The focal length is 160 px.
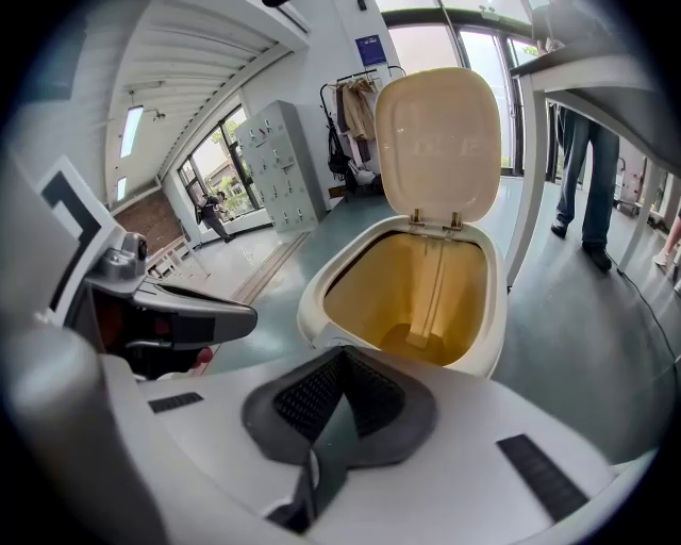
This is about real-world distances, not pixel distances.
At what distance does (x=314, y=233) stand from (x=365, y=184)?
0.995 m

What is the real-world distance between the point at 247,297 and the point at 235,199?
3.379 metres

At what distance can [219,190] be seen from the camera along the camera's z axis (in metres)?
3.174

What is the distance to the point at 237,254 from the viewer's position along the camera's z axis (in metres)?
2.477

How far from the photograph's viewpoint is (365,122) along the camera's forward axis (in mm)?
1499

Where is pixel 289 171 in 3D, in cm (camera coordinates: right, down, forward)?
(-70.5, -128.3, 191.2)

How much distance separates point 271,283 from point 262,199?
196.9 cm

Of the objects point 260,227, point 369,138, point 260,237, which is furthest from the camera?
point 260,227

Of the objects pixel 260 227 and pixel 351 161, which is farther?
pixel 260 227

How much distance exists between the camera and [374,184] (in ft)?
5.857

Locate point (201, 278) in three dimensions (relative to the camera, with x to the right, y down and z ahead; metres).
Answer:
(-2.367, 0.185, 2.184)

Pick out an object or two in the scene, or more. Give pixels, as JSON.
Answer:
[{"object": "bin", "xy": [318, 302]}, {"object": "lid", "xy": [438, 139]}]

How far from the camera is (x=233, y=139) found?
2.304 m

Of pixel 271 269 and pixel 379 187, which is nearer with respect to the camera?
pixel 271 269

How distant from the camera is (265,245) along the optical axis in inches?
94.57

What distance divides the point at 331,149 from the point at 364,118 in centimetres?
55.5

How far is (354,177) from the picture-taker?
5.956 feet

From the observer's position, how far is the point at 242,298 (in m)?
1.116
